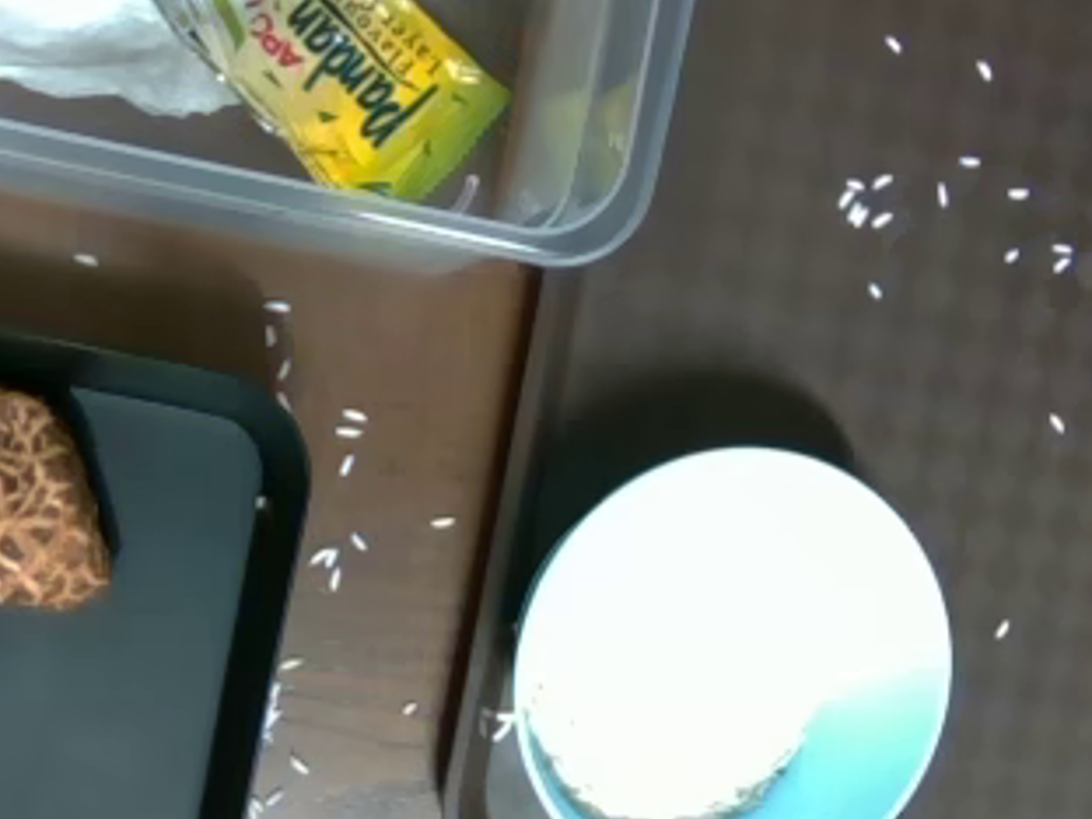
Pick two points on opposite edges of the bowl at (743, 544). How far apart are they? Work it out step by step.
Physical span ≈ 11.6 cm
Edge pixels: (516, 677), (950, 677)
Span in the image = 950 - 516 = 434 px
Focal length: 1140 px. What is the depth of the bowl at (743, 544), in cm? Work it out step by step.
Distance from the camera = focal length · physical span / span in the image = 1140 · 11.6 / 434 = 30.5 cm
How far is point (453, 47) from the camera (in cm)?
30.5
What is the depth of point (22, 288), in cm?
30.1
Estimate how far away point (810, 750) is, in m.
0.329
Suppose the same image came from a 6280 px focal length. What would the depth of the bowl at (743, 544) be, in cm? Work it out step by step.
Distance from the camera = focal length · physical span / span in the image = 6280 · 11.6 / 434 = 167.9 cm
